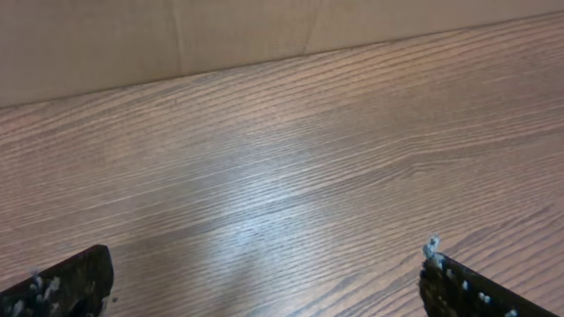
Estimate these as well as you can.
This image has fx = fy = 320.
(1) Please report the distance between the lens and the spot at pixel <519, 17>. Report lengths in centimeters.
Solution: Around 47.1 cm.
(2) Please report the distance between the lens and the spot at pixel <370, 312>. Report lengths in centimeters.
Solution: Around 32.0 cm.
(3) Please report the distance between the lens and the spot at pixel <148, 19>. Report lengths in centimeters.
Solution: Around 26.1 cm.
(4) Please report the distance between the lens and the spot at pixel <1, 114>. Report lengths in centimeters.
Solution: Around 30.7 cm.
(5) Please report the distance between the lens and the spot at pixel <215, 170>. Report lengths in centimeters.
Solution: Around 33.1 cm.
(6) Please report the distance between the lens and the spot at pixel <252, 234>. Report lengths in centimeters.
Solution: Around 32.0 cm.
